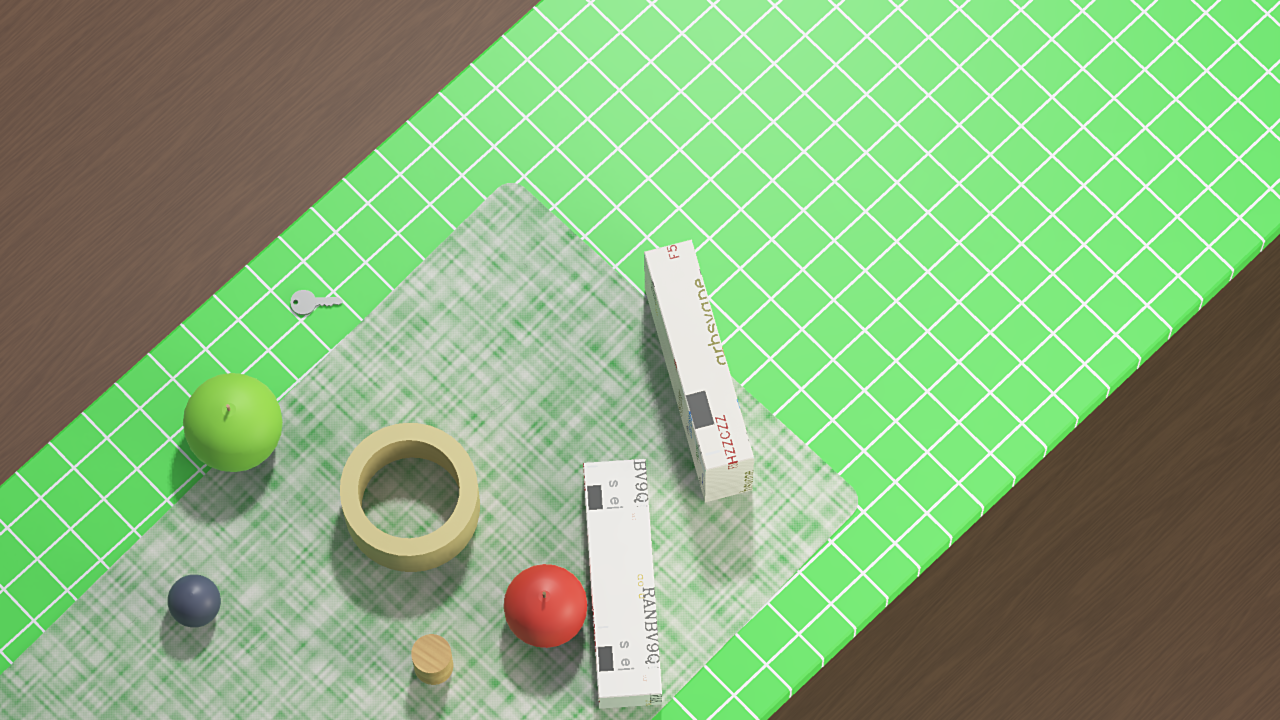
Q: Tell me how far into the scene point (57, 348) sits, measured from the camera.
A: ~460 cm.
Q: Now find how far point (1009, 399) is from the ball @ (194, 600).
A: ~63 cm.
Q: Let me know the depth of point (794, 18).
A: ~395 cm.
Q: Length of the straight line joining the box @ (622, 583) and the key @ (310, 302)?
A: ~33 cm.
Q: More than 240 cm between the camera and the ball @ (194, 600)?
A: Yep.
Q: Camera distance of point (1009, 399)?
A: ~386 cm.
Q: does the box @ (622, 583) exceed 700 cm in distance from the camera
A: Nope.
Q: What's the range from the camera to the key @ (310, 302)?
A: ~388 cm.
